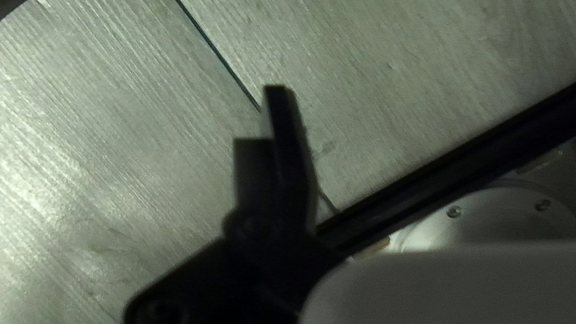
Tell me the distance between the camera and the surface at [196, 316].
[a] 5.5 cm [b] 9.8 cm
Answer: b
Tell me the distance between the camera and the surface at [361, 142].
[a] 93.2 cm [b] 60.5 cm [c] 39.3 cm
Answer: c
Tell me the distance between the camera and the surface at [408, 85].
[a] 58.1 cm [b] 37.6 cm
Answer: b
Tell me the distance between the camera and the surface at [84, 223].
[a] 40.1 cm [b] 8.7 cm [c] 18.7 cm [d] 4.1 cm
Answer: a
